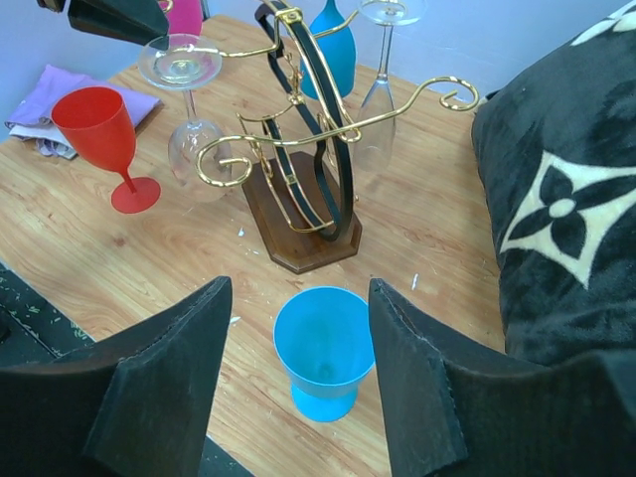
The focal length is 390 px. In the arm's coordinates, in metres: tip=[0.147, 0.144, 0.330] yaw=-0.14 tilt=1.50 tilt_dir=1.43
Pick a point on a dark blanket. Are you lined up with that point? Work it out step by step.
Dark blanket: at (555, 134)
Where the gripper would land if it went straight down: (308, 432)
Gap right in the image: about 0.253 m
Gap up in the image: about 0.244 m
Image right, in the arm's axes = (cos(yaw), sin(yaw)) = (cos(-0.14), sin(-0.14)) = (0.990, -0.140)
Image up, in the arm's axes = (-sin(yaw), cos(yaw)) = (0.140, 0.990)
Move = gap right * image right + gap up * image up = 0.253 * (0.990, -0.140) + 0.244 * (0.140, 0.990) = (0.285, 0.206) m
Goal = tip + move = (0.147, 0.144) + (0.285, 0.206) = (0.432, 0.350) m
Length of the move = sqrt(0.285^2 + 0.206^2) = 0.352 m
Lined up (within 0.02 m)? 0.352 >= 0.02, so no
